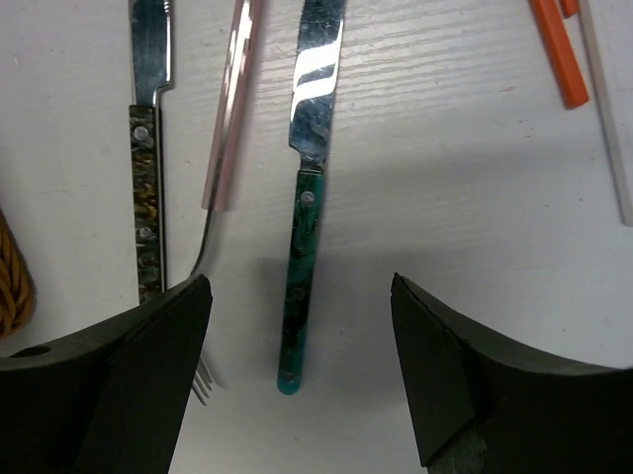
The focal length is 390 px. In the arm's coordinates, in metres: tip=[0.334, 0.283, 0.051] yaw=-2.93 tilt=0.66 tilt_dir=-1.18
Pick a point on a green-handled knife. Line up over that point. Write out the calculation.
Green-handled knife: pixel (302, 247)
Spot straight below the gripper: (312, 262)
Offset right in the picture ~ -0.005 m
Offset up in the picture ~ 0.007 m
Picture right, in the arm's axes = (cos(yaw), sin(yaw)) = (cos(-2.93), sin(-2.93)) = (-0.978, -0.210)
Picture up, in the arm's axes = (-sin(yaw), cos(yaw)) = (0.210, -0.978)
Move = offset right * picture right + offset up * picture up = -0.005 * (-0.978, -0.210) + 0.007 * (0.210, -0.978) = (0.006, -0.006) m
Goal = tip + move = (0.334, 0.283) + (0.006, -0.006) = (0.340, 0.277) m
Length of the move = sqrt(0.006**2 + (-0.006)**2) = 0.008 m
Lined up already (within 0.02 m)? 0.008 < 0.02, so yes
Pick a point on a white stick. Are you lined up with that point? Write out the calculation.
White stick: pixel (608, 118)
Spot straight below the gripper: (312, 262)
Offset right in the picture ~ 0.120 m
Offset up in the picture ~ 0.064 m
Picture right, in the arm's axes = (cos(yaw), sin(yaw)) = (cos(-2.93), sin(-2.93)) = (-0.978, -0.210)
Picture up, in the arm's axes = (-sin(yaw), cos(yaw)) = (0.210, -0.978)
Move = offset right * picture right + offset up * picture up = 0.120 * (-0.978, -0.210) + 0.064 * (0.210, -0.978) = (-0.104, -0.088) m
Goal = tip + move = (0.334, 0.283) + (-0.104, -0.088) = (0.230, 0.195) m
Length of the move = sqrt((-0.104)**2 + (-0.088)**2) = 0.136 m
Lined up (within 0.02 m)? 0.136 >= 0.02, so no
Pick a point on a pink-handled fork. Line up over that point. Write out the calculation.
Pink-handled fork: pixel (228, 118)
Spot straight below the gripper: (312, 262)
Offset right in the picture ~ -0.038 m
Offset up in the picture ~ 0.063 m
Picture right, in the arm's axes = (cos(yaw), sin(yaw)) = (cos(-2.93), sin(-2.93)) = (-0.978, -0.210)
Picture up, in the arm's axes = (-sin(yaw), cos(yaw)) = (0.210, -0.978)
Move = offset right * picture right + offset up * picture up = -0.038 * (-0.978, -0.210) + 0.063 * (0.210, -0.978) = (0.050, -0.054) m
Goal = tip + move = (0.334, 0.283) + (0.050, -0.054) = (0.384, 0.229) m
Length of the move = sqrt(0.050**2 + (-0.054)**2) = 0.074 m
Lined up already (within 0.02 m)? 0.074 >= 0.02, so no
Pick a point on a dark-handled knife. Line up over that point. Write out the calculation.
Dark-handled knife: pixel (148, 197)
Spot straight below the gripper: (312, 262)
Offset right in the picture ~ -0.076 m
Offset up in the picture ~ 0.029 m
Picture right, in the arm's axes = (cos(yaw), sin(yaw)) = (cos(-2.93), sin(-2.93)) = (-0.978, -0.210)
Picture up, in the arm's axes = (-sin(yaw), cos(yaw)) = (0.210, -0.978)
Move = offset right * picture right + offset up * picture up = -0.076 * (-0.978, -0.210) + 0.029 * (0.210, -0.978) = (0.080, -0.012) m
Goal = tip + move = (0.334, 0.283) + (0.080, -0.012) = (0.414, 0.271) m
Length of the move = sqrt(0.080**2 + (-0.012)**2) = 0.081 m
Lined up already (within 0.02 m)? 0.081 >= 0.02, so no
